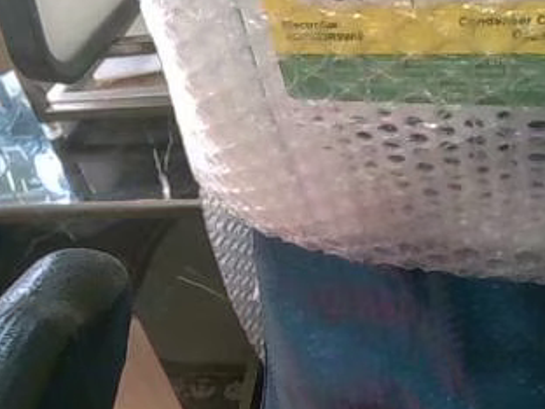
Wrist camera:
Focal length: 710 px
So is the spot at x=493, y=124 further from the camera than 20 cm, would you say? No.
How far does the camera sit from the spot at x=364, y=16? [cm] 15.8 cm.
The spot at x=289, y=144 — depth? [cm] 20.1 cm.
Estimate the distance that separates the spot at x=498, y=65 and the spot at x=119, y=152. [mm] 326 mm.
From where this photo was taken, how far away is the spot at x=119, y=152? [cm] 44.7 cm.
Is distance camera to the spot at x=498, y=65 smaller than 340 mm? Yes.
